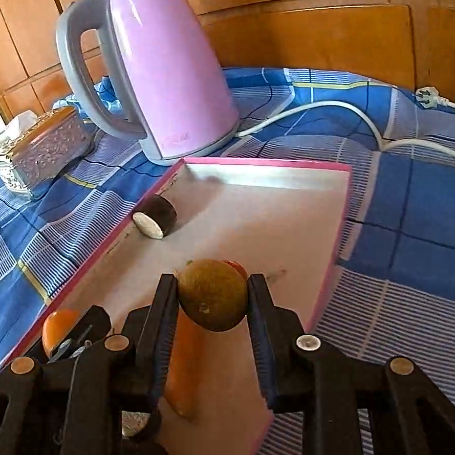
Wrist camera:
A robot ignoring depth compares the image sizes of the carrot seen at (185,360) and the brownish-green round fruit seen at (211,288). Would it underestimate or overestimate the true size of the brownish-green round fruit seen at (211,288) relative to the carrot?
Answer:
overestimate
Suppose the carrot is moved to where the orange fruit seen at (57,320) now sits. Which way does it go in the image, left or right?
Answer:
left
Panning a tight window horizontally from the carrot toward the orange fruit seen at (57,320): is that a pan to the left or right?
Answer:
left
If a photographer sorted just the brownish-green round fruit seen at (211,288) and the orange fruit seen at (57,320) into near and far layers, would the orange fruit seen at (57,320) go in the foreground or the background?
Answer:
the background
